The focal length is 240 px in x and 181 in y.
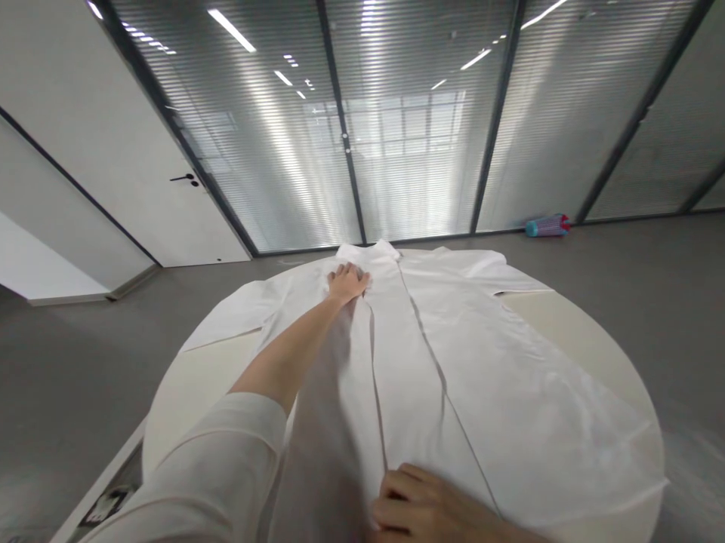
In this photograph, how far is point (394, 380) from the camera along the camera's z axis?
34.9 cm

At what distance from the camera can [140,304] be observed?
2.139 metres

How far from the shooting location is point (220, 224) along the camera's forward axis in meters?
2.135

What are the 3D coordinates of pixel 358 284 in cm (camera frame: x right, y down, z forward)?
(-0.9, 4.0, 55.9)

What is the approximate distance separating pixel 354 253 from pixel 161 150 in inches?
76.37

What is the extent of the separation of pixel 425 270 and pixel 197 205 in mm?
2173

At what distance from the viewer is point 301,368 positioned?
313mm

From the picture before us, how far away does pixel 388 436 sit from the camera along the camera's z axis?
0.296 m

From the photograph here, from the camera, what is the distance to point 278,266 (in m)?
2.214

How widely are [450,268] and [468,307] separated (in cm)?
16.6

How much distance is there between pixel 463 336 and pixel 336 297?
256mm

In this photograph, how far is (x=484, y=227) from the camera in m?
2.240

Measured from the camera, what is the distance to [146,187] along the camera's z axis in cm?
190.6

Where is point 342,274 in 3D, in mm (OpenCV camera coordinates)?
(-47, 10, 574)

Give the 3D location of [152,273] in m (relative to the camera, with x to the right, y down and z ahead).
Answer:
(-2.090, 0.026, 2.500)

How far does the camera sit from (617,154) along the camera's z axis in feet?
6.894

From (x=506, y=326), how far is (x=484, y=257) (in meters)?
0.276
